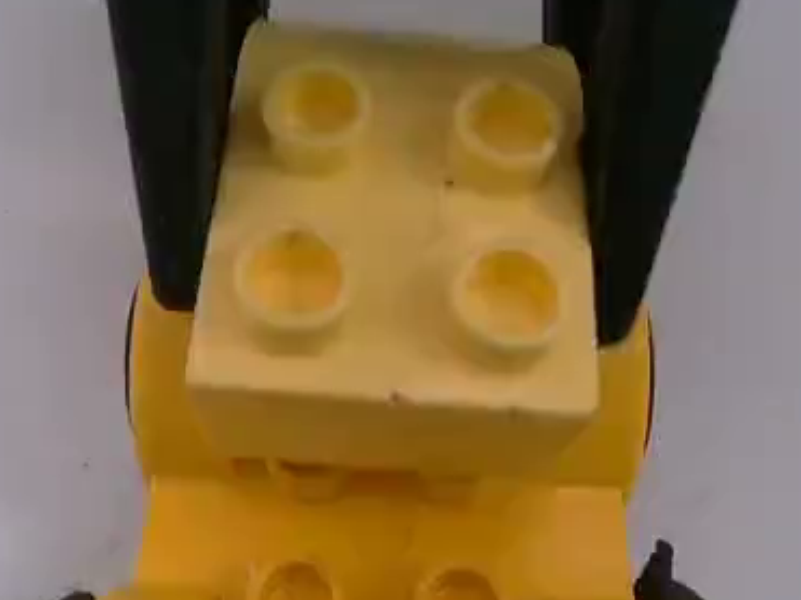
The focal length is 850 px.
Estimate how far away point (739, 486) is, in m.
0.11
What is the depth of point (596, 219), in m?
0.07
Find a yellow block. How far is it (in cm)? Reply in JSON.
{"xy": [396, 309], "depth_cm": 6.8}
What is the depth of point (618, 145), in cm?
6.8
